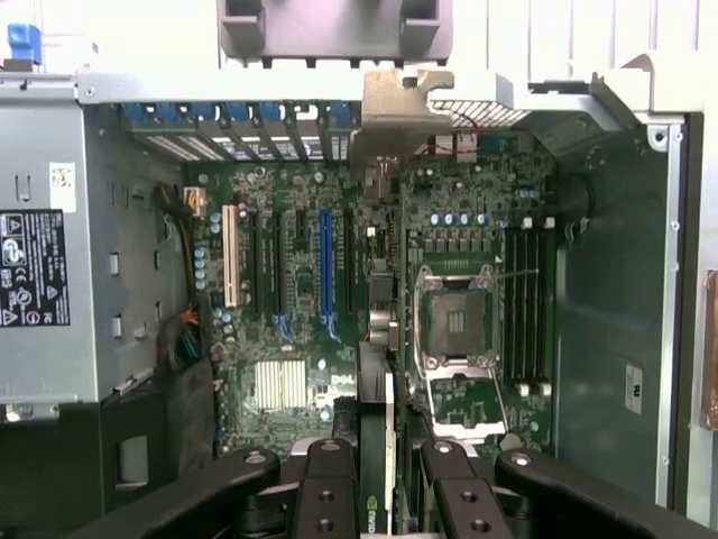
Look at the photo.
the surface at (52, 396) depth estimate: 9.6 inches
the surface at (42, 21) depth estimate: 15.3 inches
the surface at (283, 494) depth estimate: 3.7 inches
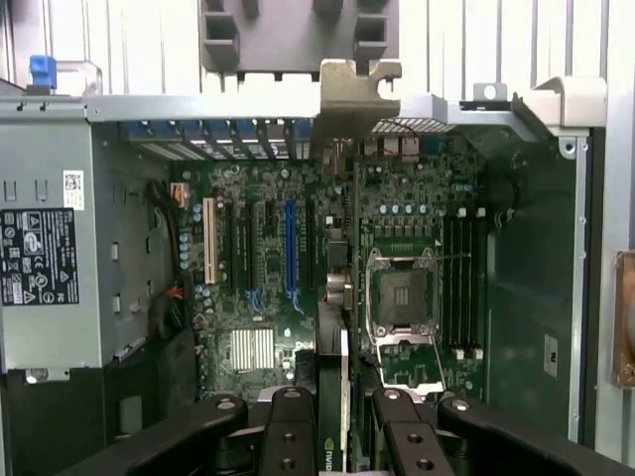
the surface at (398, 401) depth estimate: 4.1 inches
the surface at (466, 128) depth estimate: 13.0 inches
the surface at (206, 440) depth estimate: 3.5 inches
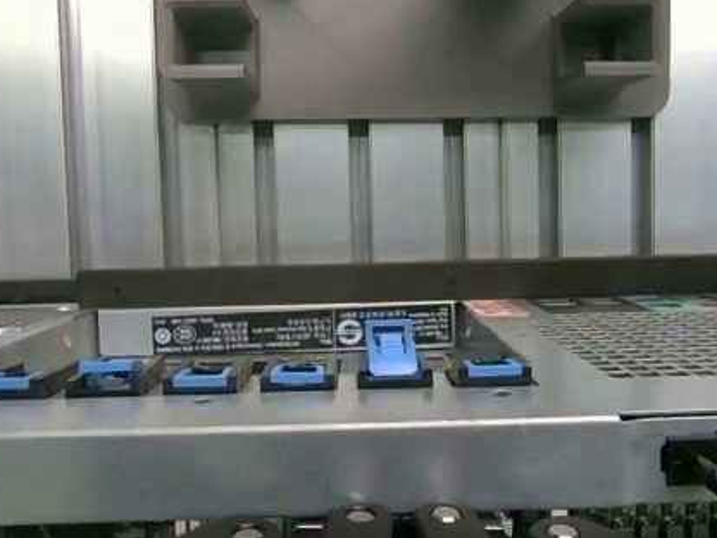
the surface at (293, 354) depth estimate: 10.7 inches
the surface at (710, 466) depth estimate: 4.7 inches
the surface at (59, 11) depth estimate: 10.9 inches
